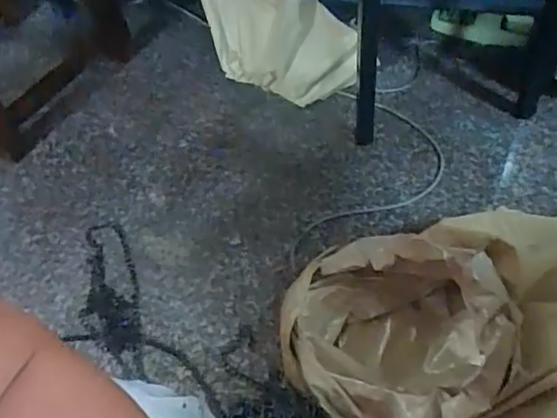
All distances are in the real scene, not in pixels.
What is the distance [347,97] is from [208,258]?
0.47m

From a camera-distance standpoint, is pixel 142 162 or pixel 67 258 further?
pixel 142 162

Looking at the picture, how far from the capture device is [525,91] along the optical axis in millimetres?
1185

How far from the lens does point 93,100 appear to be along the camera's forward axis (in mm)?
1362

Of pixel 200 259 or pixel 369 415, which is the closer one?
pixel 369 415

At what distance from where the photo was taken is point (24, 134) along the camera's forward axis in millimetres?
1288

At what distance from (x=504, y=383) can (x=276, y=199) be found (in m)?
0.57

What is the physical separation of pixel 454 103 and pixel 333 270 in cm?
52.9

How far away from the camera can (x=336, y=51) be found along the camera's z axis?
47.27 inches

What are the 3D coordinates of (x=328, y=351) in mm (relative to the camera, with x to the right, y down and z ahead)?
(76, 215, 863)

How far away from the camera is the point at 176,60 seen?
1.41m

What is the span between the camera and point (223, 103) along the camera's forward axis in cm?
131.8

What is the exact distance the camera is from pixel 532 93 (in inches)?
46.24

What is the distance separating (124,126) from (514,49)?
0.91 m

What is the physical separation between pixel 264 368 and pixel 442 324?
29.7 cm

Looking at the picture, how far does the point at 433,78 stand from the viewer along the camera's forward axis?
49.98 inches

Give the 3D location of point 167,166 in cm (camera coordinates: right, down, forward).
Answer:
(-22.8, -8.7, 120.7)

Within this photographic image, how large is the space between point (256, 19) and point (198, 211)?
1.396 feet

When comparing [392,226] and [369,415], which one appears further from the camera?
[392,226]

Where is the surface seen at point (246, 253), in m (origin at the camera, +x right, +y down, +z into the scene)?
(-0.057, 0.080, 1.046)

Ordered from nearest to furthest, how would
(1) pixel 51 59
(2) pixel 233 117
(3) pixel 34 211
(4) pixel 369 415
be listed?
(4) pixel 369 415 < (3) pixel 34 211 < (2) pixel 233 117 < (1) pixel 51 59

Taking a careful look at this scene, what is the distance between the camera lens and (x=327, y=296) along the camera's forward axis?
0.94 m

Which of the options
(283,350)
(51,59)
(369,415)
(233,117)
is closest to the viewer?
(369,415)
